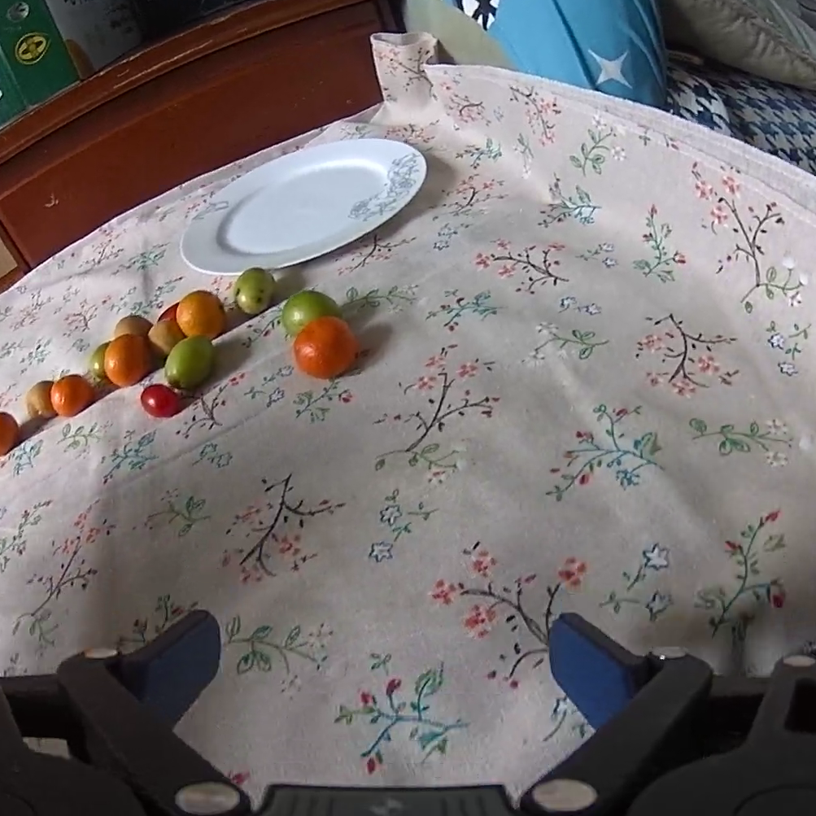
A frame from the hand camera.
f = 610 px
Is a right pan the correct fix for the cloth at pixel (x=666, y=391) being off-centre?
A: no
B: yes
B
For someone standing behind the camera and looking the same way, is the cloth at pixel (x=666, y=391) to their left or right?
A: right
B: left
A
